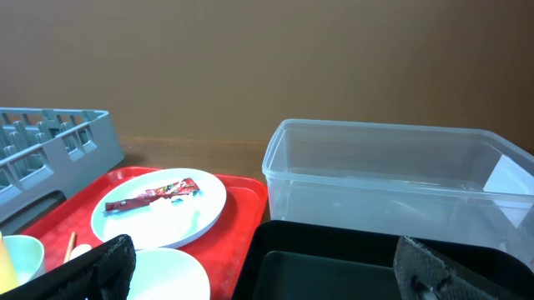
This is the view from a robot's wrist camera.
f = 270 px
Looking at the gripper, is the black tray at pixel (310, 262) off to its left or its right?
right
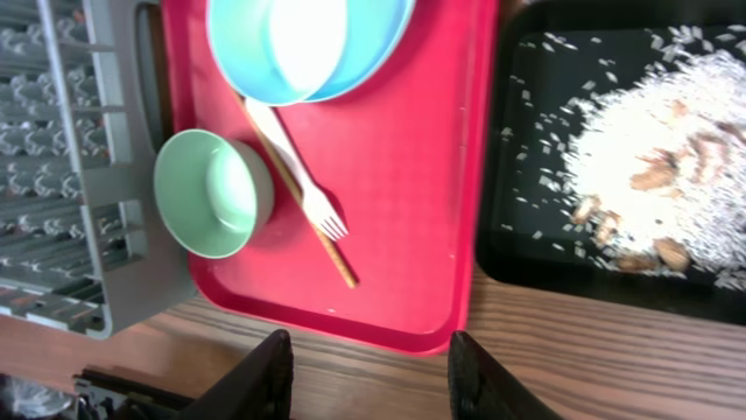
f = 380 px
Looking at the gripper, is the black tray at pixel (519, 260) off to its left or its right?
right
